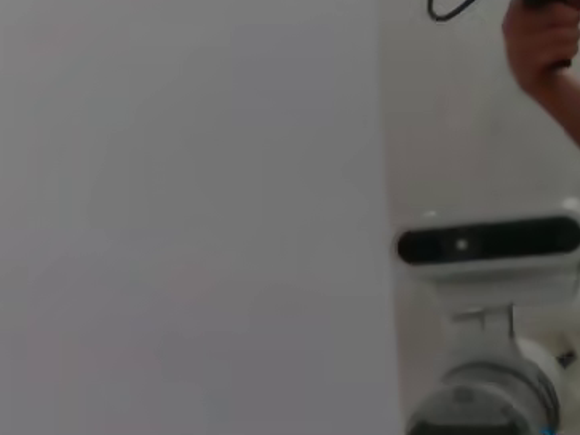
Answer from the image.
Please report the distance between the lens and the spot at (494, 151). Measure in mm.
~1296mm
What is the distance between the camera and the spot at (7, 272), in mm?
~797mm
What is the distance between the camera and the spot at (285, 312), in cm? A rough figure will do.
~81cm
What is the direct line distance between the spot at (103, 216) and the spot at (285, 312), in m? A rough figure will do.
~0.17m
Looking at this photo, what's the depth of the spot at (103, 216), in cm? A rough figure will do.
~80cm
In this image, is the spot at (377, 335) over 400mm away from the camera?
yes
